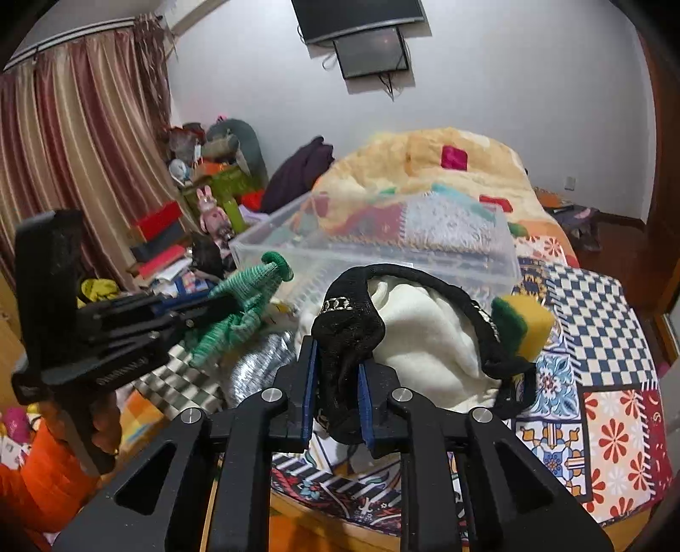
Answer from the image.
Q: Compare the depth of the spot at (191, 460) and the spot at (245, 339); which is closer to the camera?
A: the spot at (191, 460)
Q: How far back from the lens is the spot at (369, 76)?
A: about 1215 mm
Q: Need depth of the spot at (233, 122) from the camera.
A: about 1590 mm
Q: Work out how far the spot at (152, 118) is from the camera's viewpoint.
A: about 1468 mm
